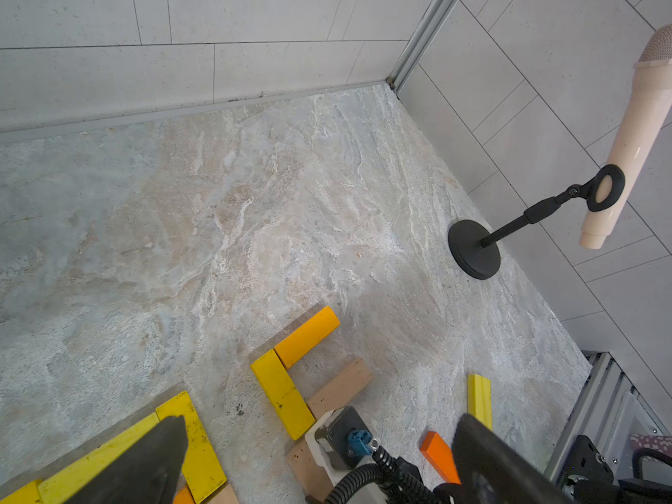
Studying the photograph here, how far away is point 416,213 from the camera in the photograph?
21.04 inches

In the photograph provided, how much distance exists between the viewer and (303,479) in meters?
0.285

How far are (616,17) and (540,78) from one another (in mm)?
101

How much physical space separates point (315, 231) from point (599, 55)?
0.513 meters

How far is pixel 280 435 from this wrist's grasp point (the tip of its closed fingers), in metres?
0.248

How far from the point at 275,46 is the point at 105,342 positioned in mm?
454

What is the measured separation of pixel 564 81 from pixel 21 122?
79.3 cm

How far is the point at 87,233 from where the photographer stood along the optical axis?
294mm

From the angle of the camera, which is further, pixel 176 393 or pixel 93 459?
pixel 176 393

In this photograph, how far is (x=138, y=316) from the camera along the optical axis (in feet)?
0.928

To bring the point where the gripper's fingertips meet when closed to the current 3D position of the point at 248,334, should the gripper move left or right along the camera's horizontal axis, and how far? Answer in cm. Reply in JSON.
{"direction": "left", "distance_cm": 9.9}

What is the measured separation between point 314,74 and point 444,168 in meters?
0.322

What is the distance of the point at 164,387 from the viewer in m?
0.268

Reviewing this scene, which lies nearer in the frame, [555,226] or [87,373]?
[87,373]

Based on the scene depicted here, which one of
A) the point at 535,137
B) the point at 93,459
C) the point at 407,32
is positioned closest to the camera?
the point at 93,459

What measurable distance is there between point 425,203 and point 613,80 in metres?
0.316

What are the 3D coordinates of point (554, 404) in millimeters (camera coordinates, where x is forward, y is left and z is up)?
(487, -366, -241)

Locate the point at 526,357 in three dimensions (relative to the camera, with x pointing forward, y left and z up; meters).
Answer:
(0.504, -0.330, -0.173)

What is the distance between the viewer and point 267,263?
1.211 feet

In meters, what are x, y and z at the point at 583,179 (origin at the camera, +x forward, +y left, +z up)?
(0.538, -0.440, 0.119)

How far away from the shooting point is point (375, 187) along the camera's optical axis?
0.518m

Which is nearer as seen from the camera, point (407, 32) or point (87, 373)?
point (87, 373)

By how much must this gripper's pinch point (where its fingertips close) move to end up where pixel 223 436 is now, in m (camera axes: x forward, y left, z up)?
(0.179, 0.109, -0.121)

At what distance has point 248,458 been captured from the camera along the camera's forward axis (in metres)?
0.274

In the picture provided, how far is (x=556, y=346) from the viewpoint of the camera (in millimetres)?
550

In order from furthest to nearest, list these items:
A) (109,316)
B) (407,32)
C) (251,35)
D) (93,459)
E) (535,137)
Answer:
(407,32) > (535,137) > (251,35) > (109,316) > (93,459)

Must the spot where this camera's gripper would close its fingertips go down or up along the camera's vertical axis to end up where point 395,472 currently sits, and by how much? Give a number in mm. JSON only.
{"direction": "down", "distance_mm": 107}
